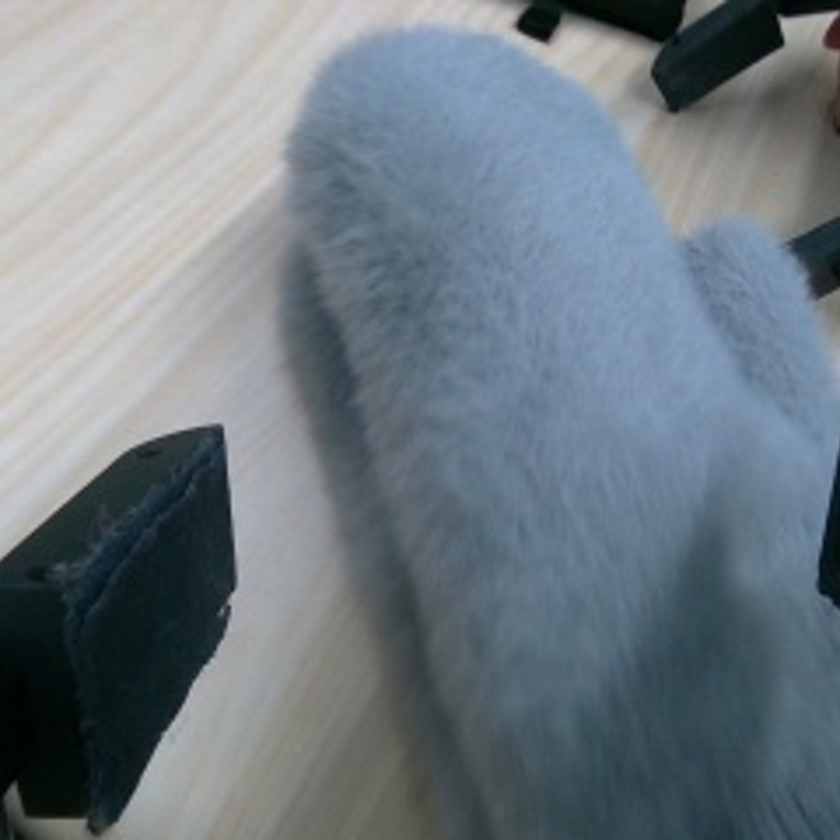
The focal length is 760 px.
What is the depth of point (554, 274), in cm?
15.6
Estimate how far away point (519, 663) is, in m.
0.12
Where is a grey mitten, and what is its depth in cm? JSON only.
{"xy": [582, 411], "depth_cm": 14.1}
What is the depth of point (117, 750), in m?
0.06
